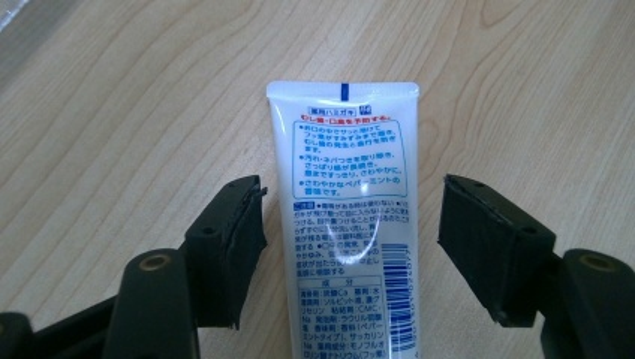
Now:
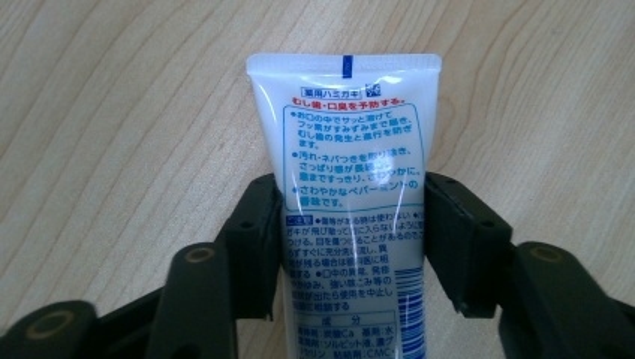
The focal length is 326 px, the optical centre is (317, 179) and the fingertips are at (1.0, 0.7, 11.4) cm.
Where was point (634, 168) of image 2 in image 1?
[592, 183]
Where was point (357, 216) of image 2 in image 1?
[351, 202]
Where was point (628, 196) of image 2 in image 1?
[588, 208]
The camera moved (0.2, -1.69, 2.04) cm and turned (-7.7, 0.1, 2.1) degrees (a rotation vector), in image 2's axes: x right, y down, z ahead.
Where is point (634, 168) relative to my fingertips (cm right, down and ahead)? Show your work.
In image 1: (592, 183)
Lens distortion: small
Corrected for the turn = (592, 183) rotated by (7.7, -0.1, -2.1) degrees = (593, 129)
Parallax in x = 593 − 634 = -41 px
Pixels from centre = 593 − 317 = 276 px
Depth = (focal length × move right − pixels from centre × move ahead) ÷ parallax = (326 × 0.2 − 276 × 2.04) ÷ (-41) = (65.2 − 563.04) ÷ (-41) = -497.84 ÷ (-41) = 12.1 cm
Right of the camera = (x − centre x) × depth ÷ focal length = (634 − 317) × 12.1 ÷ 326 = 11.8 cm
Down from the camera = (y − centre y) × depth ÷ focal length = (168 − 179) × 12.1 ÷ 326 = -0.4 cm
Offset = (right, down, depth) − fingertips = (11.8, -0.4, 12.1) − (1.0, 0.7, 11.4) = (10.8, -1.1, 0.7) cm
If I closed now, would that point be between the fingertips? no
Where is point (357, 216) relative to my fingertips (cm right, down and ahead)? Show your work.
In image 1: (351, 202)
Lens distortion: small
Corrected for the turn = (351, 202) rotated by (7.7, -0.1, -2.1) degrees = (350, 157)
Parallax in y = 157 − 216 = -59 px
Pixels from centre = 157 − 179 = -22 px
Depth = (focal length × move down − pixels from centre × move ahead) ÷ parallax = (326 × (-1.69) − (-22) × 2.04) ÷ (-59) = (-550.94 − (-44.88)) ÷ (-59) = -506.06 ÷ (-59) = 8.6 cm
Right of the camera = (x − centre x) × depth ÷ focal length = (357 − 317) × 8.6 ÷ 326 = 1.1 cm
Down from the camera = (y − centre y) × depth ÷ focal length = (216 − 179) × 8.6 ÷ 326 = 1.0 cm
Offset = (right, down, depth) − fingertips = (1.1, 1.0, 8.6) − (1.0, 0.7, 11.4) = (0.1, 0.3, -2.8) cm
If I closed now, would that point be between the fingertips? maybe
